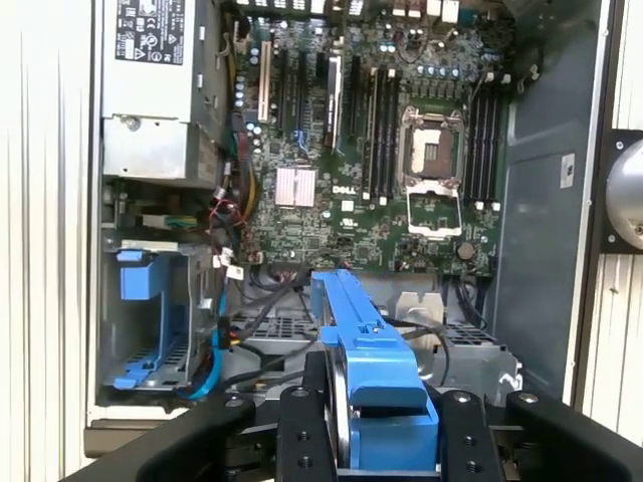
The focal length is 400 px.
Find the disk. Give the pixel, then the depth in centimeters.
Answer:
[366, 352], 11.0 centimeters

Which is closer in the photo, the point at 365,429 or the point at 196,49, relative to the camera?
the point at 365,429

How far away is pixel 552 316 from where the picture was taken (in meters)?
0.374

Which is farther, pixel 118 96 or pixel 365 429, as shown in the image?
pixel 118 96

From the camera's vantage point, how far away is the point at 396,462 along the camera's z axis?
0.331 ft

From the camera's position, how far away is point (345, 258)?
0.480m

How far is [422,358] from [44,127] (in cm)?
50.6

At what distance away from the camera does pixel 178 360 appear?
38.5 cm

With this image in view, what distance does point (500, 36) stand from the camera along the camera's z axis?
47.0 cm

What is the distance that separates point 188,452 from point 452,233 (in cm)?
40.8

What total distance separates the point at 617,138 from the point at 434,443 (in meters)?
0.577

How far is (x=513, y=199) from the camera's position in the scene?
463mm

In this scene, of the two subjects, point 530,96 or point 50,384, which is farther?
point 50,384

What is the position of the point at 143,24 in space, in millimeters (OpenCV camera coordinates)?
(-137, -171, 303)

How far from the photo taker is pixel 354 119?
1.514 feet

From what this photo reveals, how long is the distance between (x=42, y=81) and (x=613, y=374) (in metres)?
0.822

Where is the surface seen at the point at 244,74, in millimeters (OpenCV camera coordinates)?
(-87, -195, 450)

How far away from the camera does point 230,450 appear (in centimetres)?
10.1
